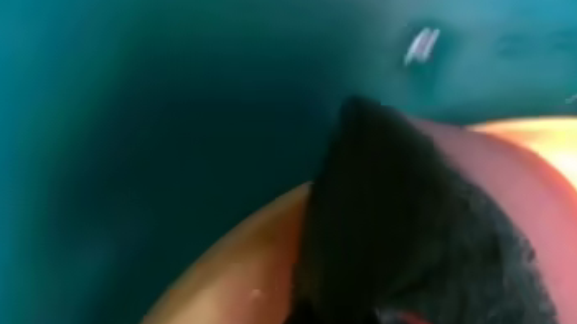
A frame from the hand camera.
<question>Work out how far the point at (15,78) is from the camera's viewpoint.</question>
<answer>Looks like 11.5 centimeters.</answer>
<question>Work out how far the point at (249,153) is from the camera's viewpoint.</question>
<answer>Looks like 11.7 centimeters.</answer>
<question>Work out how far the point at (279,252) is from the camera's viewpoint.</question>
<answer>Looks like 11.5 centimeters.</answer>
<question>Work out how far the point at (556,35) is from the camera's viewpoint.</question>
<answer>Looks like 10.8 centimeters.</answer>
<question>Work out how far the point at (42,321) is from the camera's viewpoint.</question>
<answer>Looks like 12.7 centimeters.</answer>
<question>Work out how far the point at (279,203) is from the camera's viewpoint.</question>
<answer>Looks like 11.7 centimeters.</answer>
